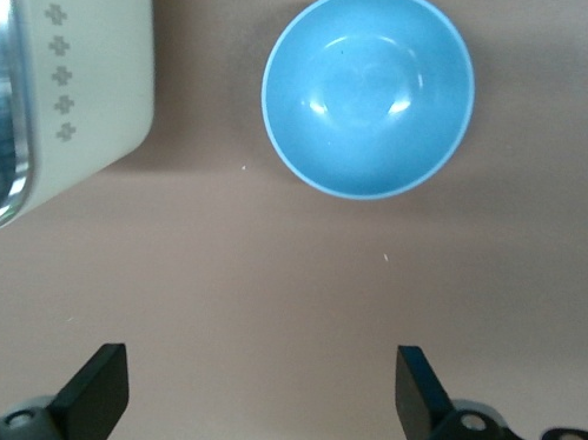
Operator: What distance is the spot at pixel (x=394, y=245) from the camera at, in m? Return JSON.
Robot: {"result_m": 0.386}
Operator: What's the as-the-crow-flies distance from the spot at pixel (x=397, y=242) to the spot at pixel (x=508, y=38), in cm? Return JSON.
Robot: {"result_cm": 17.7}
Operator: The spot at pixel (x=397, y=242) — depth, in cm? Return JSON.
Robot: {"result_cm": 38.6}
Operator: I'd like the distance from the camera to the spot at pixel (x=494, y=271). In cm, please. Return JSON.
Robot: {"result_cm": 39.0}
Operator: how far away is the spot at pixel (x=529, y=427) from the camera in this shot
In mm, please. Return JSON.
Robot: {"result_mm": 447}
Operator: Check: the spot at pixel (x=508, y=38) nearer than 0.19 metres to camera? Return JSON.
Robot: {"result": false}
